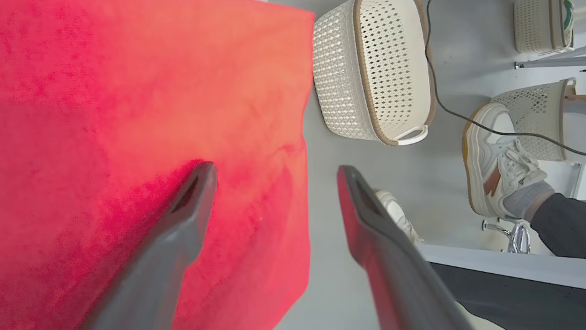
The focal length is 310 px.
<question>Depth of the pale perforated basket seen at [376, 63] from the viewer?
a) 73 cm
b) 109 cm</question>
<answer>a)</answer>
<question>How much more depth does point [484, 94] have than point [404, 97]?
a) 34 cm
b) 68 cm</question>
<answer>b)</answer>
<question>Depth to point [517, 110], please.
a) 60 cm
b) 117 cm</question>
<answer>b)</answer>
<question>Is distance camera to point [451, 95] smaller than 69 cm?
a) No
b) Yes</question>
<answer>a)</answer>
<question>i need the depth for point [413, 259]
a) 14 cm
b) 8 cm</question>
<answer>b)</answer>
<question>Depth to point [463, 88], please.
a) 130 cm
b) 257 cm</question>
<answer>a)</answer>
<question>distance camera point [390, 246]
a) 8 cm
b) 5 cm</question>
<answer>a)</answer>
